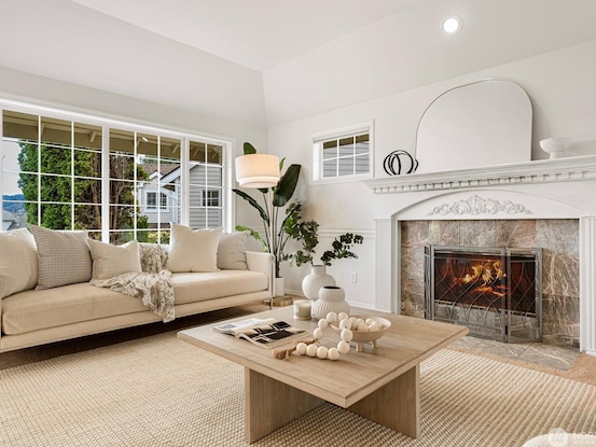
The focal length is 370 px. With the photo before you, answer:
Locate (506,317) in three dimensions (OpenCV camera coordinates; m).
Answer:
(1.76, 0.79, 3.15)

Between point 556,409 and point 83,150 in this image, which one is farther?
point 83,150

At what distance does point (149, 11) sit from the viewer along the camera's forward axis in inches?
129

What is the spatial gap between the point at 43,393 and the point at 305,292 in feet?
5.35

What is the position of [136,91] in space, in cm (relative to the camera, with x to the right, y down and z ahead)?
(-174, -143, 406)

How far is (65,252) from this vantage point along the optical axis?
3.09m

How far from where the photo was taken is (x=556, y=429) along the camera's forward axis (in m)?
1.72

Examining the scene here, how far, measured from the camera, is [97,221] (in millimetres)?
3969

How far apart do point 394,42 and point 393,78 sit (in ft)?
1.33

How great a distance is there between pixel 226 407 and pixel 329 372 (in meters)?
0.84

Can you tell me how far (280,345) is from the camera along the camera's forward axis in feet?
5.81

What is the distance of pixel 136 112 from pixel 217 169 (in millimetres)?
1230

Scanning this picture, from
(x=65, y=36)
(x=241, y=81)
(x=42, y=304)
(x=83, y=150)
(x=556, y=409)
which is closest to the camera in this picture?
(x=556, y=409)

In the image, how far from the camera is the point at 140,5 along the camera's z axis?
3.19 metres

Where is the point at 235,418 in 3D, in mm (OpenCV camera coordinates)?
(-312, 974, 1873)

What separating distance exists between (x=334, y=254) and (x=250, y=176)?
1753 millimetres

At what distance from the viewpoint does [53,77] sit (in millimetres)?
3563

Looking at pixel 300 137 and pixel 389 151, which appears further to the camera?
pixel 300 137

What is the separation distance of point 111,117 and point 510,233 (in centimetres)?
404

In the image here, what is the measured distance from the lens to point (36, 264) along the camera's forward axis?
2.99m

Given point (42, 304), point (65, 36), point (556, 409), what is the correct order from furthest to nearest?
point (65, 36) → point (42, 304) → point (556, 409)

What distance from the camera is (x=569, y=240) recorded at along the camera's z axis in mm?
2935
